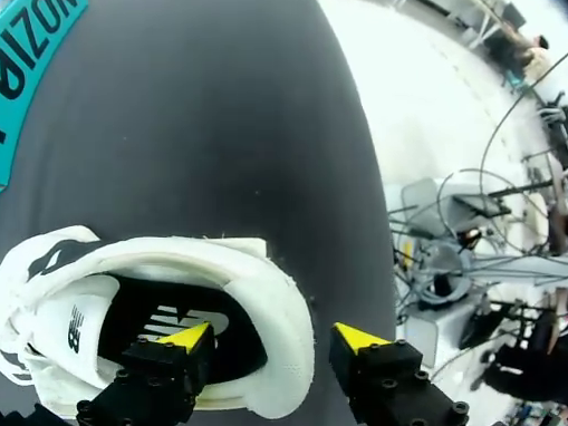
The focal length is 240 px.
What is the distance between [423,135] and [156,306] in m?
1.54

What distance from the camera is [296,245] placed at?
17.9 centimetres

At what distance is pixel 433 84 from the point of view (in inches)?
53.46

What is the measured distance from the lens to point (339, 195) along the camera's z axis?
7.59 inches

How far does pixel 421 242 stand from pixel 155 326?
39.61 inches

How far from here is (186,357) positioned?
0.07 metres

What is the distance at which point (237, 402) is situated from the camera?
0.255 feet

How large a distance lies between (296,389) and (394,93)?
5.199 feet

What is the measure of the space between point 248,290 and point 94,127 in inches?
8.61

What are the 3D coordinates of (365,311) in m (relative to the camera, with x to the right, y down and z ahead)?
(0.071, 0.083, 0.181)

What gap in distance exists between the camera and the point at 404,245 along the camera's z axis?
0.90m

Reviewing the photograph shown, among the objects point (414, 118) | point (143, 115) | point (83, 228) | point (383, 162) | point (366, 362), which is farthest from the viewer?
point (414, 118)

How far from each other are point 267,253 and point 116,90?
223 mm

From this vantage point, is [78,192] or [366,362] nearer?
[366,362]

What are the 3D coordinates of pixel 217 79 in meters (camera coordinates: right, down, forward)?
(-0.061, -0.127, 0.191)

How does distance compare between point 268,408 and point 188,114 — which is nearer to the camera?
point 268,408

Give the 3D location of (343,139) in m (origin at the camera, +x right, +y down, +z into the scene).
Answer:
(0.054, -0.067, 0.203)

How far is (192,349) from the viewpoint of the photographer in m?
0.08

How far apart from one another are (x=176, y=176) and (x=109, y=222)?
6.9cm

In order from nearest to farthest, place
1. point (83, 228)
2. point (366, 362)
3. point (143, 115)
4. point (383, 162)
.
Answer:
point (366, 362) < point (83, 228) < point (143, 115) < point (383, 162)

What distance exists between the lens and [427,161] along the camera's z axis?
1.18 metres

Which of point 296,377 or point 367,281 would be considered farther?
point 367,281

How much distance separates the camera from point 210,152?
0.585ft
